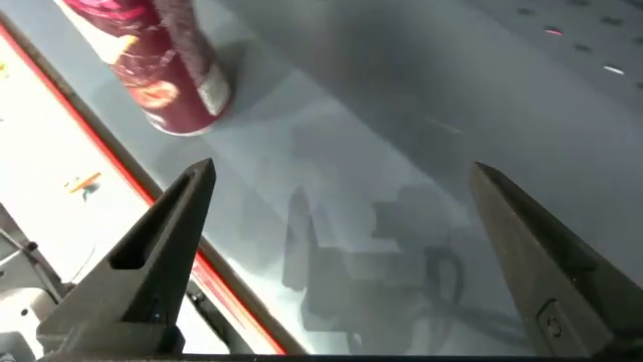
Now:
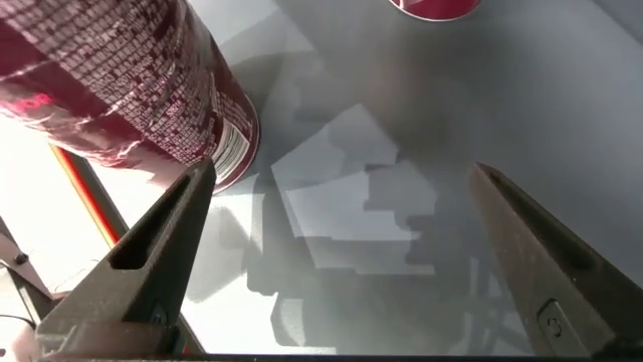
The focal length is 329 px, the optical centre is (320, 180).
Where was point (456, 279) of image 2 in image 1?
[364, 162]
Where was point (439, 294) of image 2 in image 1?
[354, 173]
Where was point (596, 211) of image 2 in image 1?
[454, 107]
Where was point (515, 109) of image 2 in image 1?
[394, 50]
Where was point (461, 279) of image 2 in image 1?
[368, 161]
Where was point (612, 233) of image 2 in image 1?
[466, 119]
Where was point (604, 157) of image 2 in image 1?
[456, 73]
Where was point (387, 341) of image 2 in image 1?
[320, 208]
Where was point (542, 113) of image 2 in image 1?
[412, 51]
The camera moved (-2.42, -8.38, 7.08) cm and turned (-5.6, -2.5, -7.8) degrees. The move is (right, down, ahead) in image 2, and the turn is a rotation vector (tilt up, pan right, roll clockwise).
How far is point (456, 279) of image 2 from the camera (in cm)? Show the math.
In image 1: (364, 162)
Lens distortion: small
Corrected for the turn = (364, 162) rotated by (5.6, 2.5, 7.8) degrees = (383, 137)
Shift in y = 137 - 279 = -142 px
Pixels from centre = 137 - 180 = -43 px
Depth = (focal length * move down - pixels from centre * move ahead) / shift = (329 * (-8.38) - (-43) * 7.08) / (-142) = (-2757.02 - (-304.44)) / (-142) = -2452.58 / (-142) = 17.3 cm
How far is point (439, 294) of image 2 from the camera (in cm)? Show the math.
In image 1: (354, 173)
Lens distortion: small
Corrected for the turn = (354, 173) rotated by (5.6, 2.5, 7.8) degrees = (372, 146)
Shift in y = 146 - 294 = -148 px
Pixels from centre = 146 - 180 = -34 px
Depth = (focal length * move down - pixels from centre * move ahead) / shift = (329 * (-8.38) - (-34) * 7.08) / (-148) = (-2757.02 - (-240.72)) / (-148) = -2516.3 / (-148) = 17.0 cm
